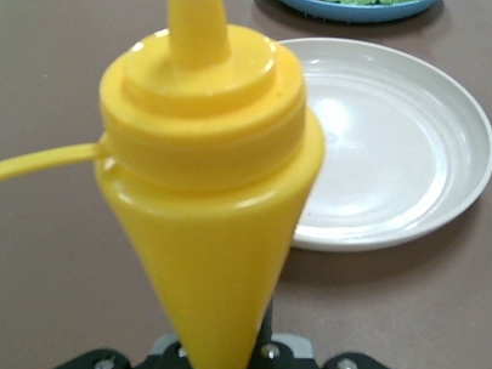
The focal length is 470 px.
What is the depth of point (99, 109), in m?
0.347
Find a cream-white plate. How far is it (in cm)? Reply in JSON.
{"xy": [410, 157], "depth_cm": 30.1}
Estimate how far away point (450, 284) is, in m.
0.240
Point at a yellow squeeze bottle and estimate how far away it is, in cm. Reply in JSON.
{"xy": [213, 143], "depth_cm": 7.4}
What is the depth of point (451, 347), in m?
0.216
